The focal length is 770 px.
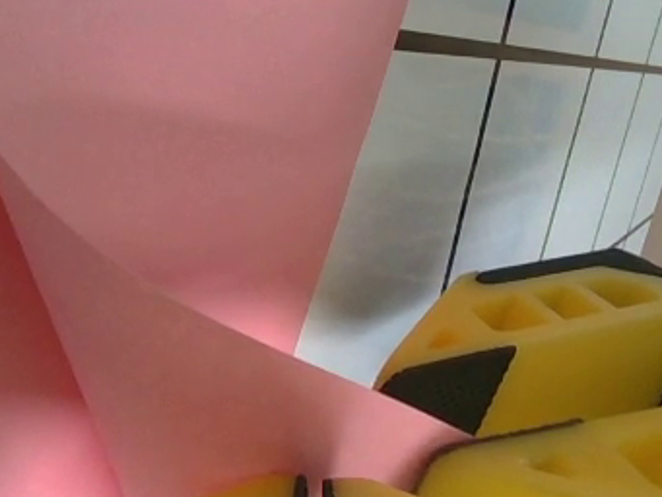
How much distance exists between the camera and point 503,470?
9.3 centimetres

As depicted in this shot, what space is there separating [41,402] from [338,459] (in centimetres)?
3.8

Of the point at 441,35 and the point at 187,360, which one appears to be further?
the point at 441,35

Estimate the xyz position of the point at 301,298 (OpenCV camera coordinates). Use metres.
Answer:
(-0.006, 0.009, 0.147)

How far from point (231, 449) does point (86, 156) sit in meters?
0.039

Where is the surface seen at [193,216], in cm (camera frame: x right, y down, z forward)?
(-2.0, -0.5, 11.1)

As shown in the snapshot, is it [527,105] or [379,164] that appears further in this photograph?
[527,105]

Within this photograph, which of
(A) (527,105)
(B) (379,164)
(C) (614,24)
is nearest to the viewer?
(B) (379,164)

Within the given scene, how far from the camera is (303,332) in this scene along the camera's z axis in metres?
0.152

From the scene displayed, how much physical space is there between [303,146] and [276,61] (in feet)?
0.062

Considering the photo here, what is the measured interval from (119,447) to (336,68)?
71 millimetres

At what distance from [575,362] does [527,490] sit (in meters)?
0.042

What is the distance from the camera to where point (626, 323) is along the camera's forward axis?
0.424 ft

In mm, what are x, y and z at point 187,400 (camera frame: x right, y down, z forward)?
(-17, 18, 90)

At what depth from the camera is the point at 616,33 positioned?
0.956 feet

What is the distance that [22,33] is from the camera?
0.254ft

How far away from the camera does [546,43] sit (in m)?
0.224

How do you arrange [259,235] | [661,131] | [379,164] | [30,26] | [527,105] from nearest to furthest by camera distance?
1. [30,26]
2. [259,235]
3. [379,164]
4. [527,105]
5. [661,131]

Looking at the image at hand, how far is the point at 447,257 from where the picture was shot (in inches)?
8.27

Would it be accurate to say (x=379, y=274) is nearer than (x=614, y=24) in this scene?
Yes

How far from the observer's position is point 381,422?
0.312ft

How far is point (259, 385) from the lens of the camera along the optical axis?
0.088 meters
